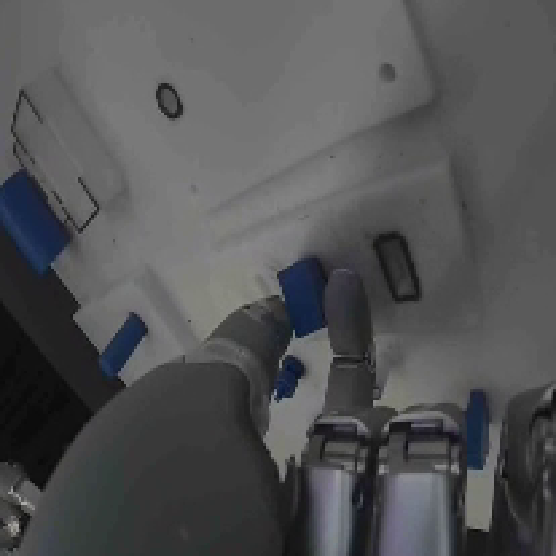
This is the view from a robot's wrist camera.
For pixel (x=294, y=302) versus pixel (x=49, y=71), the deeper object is pixel (x=49, y=71).
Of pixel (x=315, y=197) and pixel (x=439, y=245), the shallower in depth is pixel (x=439, y=245).
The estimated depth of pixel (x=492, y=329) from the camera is 0.126 metres.
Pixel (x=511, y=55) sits 0.081 metres from the camera.
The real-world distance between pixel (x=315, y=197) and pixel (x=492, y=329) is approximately 0.078 metres.
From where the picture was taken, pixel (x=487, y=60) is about 0.086 metres away.
